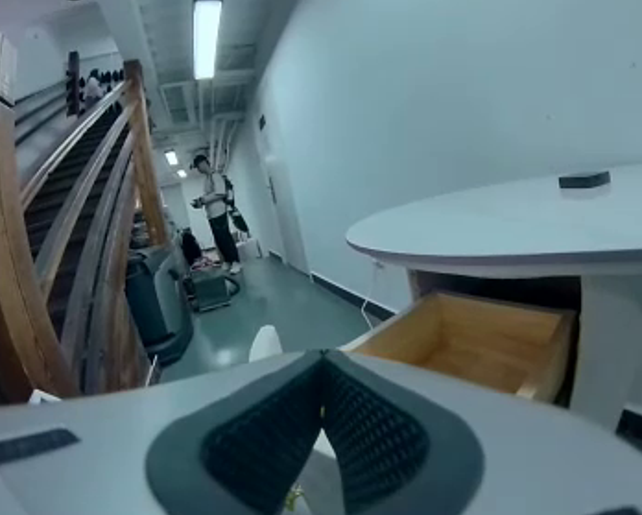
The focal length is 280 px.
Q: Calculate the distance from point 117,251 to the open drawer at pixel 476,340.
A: roughly 1.62m
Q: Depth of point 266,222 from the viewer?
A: roughly 3.85m
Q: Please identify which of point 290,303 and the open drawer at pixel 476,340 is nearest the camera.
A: the open drawer at pixel 476,340
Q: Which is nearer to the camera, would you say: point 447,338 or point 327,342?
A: point 447,338
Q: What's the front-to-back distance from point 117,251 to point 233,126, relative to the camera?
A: roughly 2.50m
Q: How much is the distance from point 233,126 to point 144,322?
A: roughly 3.30m
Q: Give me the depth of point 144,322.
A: roughly 1.52m
